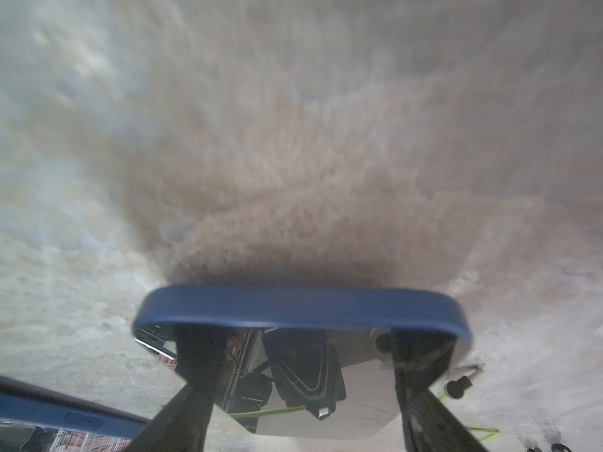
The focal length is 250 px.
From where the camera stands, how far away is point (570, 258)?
64 millimetres

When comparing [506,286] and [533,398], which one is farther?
[533,398]

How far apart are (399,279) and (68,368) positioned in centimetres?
11.4

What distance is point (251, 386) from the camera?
8.7cm

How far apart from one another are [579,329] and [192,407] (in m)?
0.142

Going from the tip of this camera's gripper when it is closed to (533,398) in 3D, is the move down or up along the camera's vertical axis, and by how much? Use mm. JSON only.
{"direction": "down", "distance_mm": 57}

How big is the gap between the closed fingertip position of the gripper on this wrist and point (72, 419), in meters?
0.104

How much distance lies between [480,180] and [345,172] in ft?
0.085

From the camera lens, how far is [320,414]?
10.1 centimetres

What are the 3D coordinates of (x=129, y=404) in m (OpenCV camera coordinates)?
(-0.080, 0.078, 0.117)

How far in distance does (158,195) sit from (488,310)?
97 mm

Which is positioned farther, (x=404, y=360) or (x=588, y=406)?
(x=588, y=406)

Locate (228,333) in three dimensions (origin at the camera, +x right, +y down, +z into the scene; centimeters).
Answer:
(-2.0, 2.8, 6.9)

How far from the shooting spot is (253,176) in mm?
44

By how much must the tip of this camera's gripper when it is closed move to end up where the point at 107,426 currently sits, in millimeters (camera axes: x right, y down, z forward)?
(-94, 36, 25)

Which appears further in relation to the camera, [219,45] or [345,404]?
[345,404]

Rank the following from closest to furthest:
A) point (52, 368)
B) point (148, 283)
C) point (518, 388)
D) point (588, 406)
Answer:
point (148, 283)
point (52, 368)
point (518, 388)
point (588, 406)

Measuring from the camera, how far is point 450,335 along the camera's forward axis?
5.9 cm

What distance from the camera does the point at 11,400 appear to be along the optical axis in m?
0.094

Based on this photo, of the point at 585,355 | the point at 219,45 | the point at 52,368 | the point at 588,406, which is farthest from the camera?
the point at 588,406

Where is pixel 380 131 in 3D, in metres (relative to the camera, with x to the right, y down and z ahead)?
(0.013, -0.014, 0.040)

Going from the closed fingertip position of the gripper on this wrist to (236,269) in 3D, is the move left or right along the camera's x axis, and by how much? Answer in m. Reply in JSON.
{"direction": "left", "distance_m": 0.017}

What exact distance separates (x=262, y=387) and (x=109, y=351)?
0.167 ft

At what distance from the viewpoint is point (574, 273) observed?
2.69 inches

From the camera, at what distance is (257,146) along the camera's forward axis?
4.1cm

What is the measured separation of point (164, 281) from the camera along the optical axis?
6.1 cm

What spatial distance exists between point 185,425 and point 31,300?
1.97 inches
